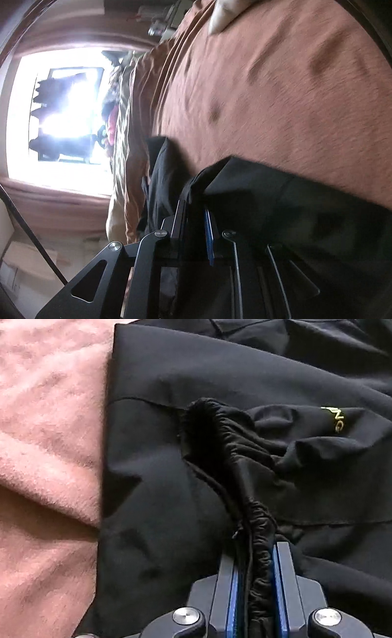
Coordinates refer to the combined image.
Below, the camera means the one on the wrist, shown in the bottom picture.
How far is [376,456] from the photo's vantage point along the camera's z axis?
0.143 m

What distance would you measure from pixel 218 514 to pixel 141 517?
0.034 meters

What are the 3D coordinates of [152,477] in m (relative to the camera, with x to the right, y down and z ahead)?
(-0.020, 0.000, 0.153)

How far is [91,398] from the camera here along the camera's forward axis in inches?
7.81

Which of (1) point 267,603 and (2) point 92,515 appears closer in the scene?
(1) point 267,603

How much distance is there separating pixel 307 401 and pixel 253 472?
0.259ft

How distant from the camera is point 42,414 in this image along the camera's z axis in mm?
188

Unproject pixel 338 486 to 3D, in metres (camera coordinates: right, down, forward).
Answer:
(0.063, 0.004, 0.140)

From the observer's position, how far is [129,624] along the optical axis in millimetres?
119

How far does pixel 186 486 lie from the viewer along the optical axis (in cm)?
15.5

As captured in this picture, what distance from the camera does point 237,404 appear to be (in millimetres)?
172

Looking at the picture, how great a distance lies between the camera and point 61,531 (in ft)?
0.512

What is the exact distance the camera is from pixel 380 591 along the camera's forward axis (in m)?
0.115

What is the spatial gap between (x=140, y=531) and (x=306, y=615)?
0.082 metres

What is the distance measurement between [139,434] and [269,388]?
7.6cm

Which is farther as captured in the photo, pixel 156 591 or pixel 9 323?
pixel 9 323

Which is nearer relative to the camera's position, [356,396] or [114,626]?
[114,626]
